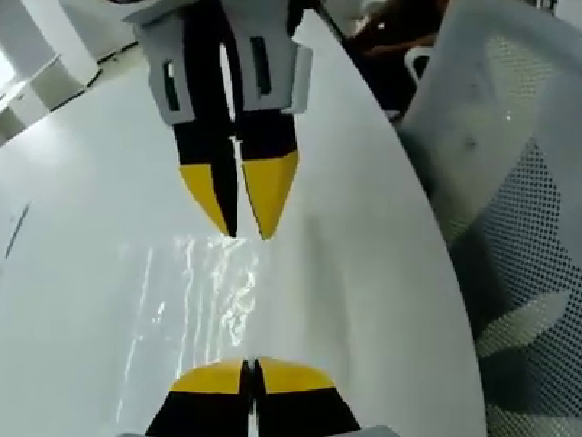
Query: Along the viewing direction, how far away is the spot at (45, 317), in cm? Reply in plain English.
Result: Seen from the camera, the spot at (45, 317) lies at a depth of 24.7 cm.
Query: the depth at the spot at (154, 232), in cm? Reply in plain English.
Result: The z-distance from the camera to the spot at (154, 232) is 28.5 cm.
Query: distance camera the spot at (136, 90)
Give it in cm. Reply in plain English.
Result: The camera sees the spot at (136, 90) at a depth of 54.3 cm.
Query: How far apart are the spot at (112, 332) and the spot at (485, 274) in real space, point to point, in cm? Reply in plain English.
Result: The distance separating the spot at (112, 332) and the spot at (485, 274) is roughly 31.2 cm.
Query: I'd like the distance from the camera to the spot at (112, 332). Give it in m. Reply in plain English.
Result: The estimated depth of the spot at (112, 332) from the camera is 0.225 m.
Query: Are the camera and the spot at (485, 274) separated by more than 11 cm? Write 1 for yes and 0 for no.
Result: 1
